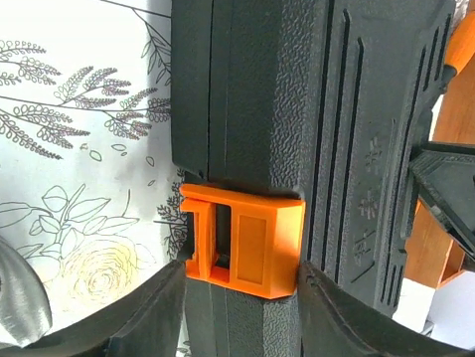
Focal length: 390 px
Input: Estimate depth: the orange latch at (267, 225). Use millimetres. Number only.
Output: 131
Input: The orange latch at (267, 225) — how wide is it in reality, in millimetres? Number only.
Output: 40
